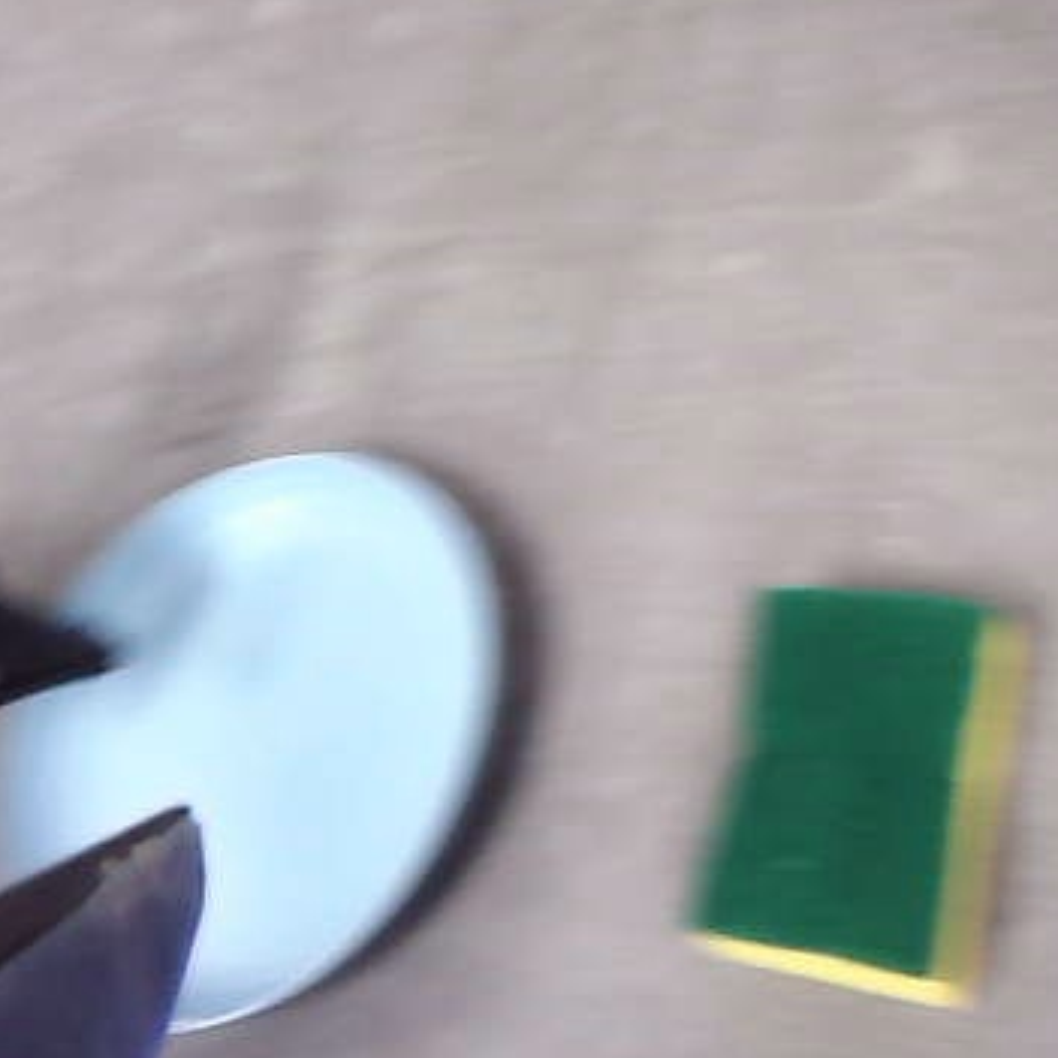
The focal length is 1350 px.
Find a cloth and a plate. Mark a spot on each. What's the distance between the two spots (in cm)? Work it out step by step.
Cloth: at (860, 782), depth ≈ 35.5 cm
Plate: at (269, 724), depth ≈ 47.4 cm
Difference across the image ≈ 19.1 cm
Depth difference = 47.4 − 35.5 = 11.9 cm
Straight-line distance = √(difference across the image² + depth difference²) = √(19.1² + 11.9²) = 22.5 cm
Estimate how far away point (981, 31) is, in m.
0.478
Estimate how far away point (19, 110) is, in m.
0.720
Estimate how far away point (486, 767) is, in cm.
43.9
